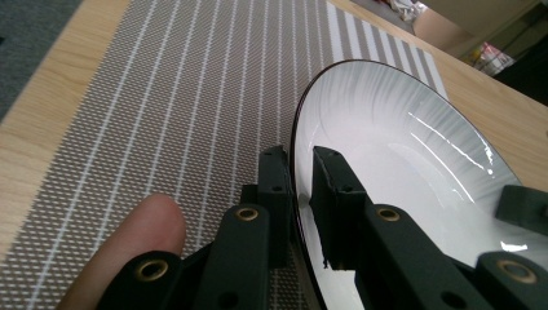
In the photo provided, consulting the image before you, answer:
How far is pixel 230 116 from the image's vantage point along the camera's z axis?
0.161 meters

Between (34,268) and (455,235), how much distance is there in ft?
0.680

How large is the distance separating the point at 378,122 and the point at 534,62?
1489 millimetres

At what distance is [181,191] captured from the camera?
5.13 inches

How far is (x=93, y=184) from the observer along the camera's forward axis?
4.59 inches

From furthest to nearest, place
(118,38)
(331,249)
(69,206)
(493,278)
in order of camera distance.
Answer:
(118,38)
(69,206)
(331,249)
(493,278)

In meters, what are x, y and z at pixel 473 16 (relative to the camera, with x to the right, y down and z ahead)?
(1.082, -0.756, 1.509)

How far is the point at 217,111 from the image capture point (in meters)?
0.159

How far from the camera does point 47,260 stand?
0.099m

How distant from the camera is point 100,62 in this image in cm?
14.2

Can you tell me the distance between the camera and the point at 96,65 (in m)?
0.140

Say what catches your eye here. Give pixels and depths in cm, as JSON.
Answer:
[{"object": "plate", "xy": [388, 149], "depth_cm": 17.8}]

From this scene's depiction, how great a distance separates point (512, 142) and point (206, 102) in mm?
353

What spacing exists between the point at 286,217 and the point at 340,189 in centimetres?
1.6

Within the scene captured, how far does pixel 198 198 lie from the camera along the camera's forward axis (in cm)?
13.3

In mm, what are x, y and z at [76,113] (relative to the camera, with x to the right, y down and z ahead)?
(-89, -19, 126)

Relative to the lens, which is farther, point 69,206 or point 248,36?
point 248,36

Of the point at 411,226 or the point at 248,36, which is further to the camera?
the point at 248,36
